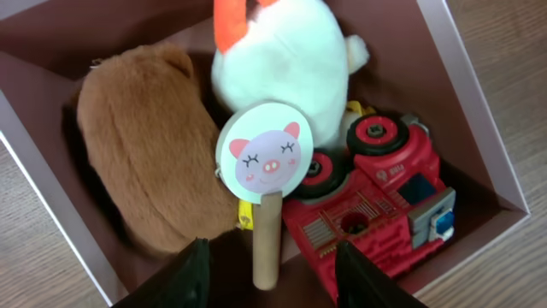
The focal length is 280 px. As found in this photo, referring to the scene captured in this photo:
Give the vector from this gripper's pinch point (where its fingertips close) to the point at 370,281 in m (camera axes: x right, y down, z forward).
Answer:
(0.023, -0.004, -0.031)

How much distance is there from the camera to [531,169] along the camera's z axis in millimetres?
249

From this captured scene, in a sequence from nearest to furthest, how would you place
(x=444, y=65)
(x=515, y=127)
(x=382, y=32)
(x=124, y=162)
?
1. (x=124, y=162)
2. (x=444, y=65)
3. (x=382, y=32)
4. (x=515, y=127)

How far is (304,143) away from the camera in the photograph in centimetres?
14.2

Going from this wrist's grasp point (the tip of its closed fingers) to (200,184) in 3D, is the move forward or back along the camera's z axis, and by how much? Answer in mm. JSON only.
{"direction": "forward", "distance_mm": 28}

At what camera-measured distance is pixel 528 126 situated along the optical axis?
247mm

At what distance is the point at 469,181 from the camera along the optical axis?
0.518 feet

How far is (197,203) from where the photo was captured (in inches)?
4.93

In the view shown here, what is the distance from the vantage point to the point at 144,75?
0.122 metres

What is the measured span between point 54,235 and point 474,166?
26.9cm

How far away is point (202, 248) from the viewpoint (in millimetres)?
87

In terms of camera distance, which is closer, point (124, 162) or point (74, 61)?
point (124, 162)

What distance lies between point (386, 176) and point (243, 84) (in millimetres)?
87

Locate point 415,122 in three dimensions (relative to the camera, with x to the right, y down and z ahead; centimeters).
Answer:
(8.1, -1.8, 15.8)

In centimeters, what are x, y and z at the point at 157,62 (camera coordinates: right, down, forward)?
(-5.4, -4.3, 12.8)

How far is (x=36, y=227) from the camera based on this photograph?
7.36 inches

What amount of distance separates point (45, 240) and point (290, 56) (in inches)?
8.01

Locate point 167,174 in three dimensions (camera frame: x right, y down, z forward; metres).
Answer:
(-0.045, 0.009, 0.117)

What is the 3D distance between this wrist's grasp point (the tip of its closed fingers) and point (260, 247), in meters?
0.065

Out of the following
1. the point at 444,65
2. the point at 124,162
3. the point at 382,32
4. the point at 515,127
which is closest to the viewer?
the point at 124,162

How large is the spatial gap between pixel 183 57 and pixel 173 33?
0.068 m

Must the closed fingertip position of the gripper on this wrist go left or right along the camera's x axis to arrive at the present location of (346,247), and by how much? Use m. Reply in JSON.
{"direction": "right", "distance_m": 0.023}

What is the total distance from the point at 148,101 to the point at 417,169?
13.5 centimetres

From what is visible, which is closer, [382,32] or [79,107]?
[79,107]

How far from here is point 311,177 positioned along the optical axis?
0.499 feet

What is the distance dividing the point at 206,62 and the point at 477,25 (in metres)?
0.229

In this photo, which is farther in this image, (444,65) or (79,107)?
(444,65)
